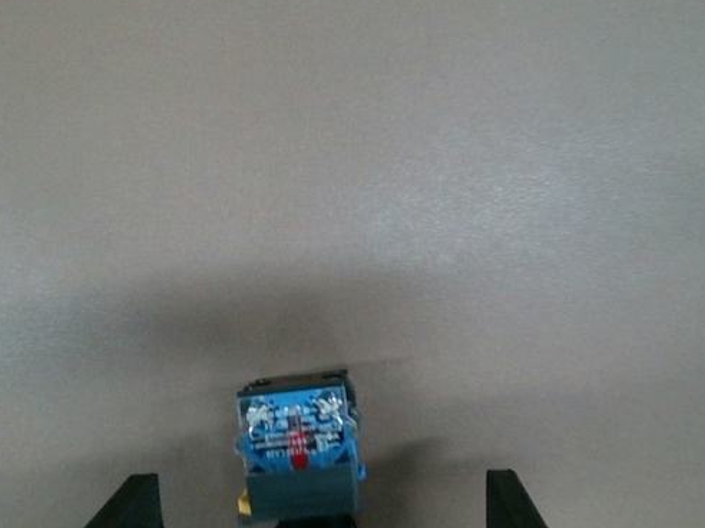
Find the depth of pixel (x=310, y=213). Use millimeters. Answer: That's 190 millimeters.
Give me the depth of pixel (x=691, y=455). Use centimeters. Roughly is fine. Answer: 18 centimeters.
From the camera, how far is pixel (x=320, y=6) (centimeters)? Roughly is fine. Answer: It's 19 centimeters away.
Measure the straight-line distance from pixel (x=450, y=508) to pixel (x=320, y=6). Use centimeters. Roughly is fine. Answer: ~18 centimeters
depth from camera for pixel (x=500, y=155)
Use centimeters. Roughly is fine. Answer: Depth: 19 centimeters.
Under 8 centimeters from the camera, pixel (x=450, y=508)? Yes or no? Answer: no
